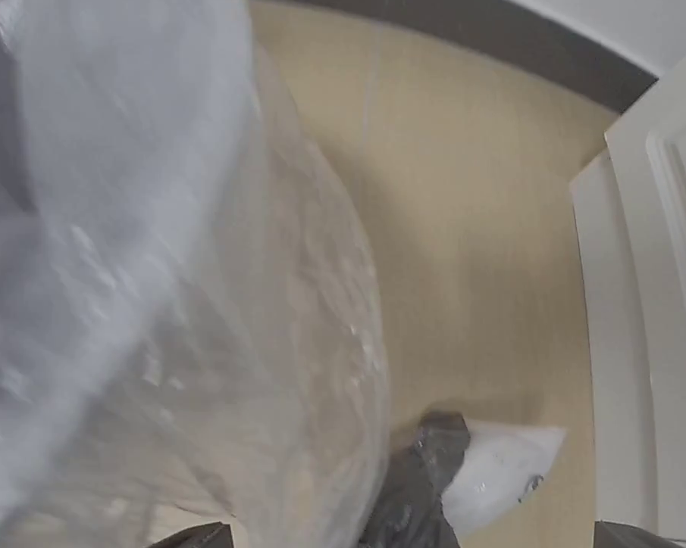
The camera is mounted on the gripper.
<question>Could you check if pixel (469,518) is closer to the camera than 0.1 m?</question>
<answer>Nope</answer>
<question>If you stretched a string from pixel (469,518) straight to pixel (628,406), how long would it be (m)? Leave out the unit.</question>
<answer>0.190</answer>
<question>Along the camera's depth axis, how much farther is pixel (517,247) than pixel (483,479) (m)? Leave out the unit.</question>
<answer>0.170</answer>
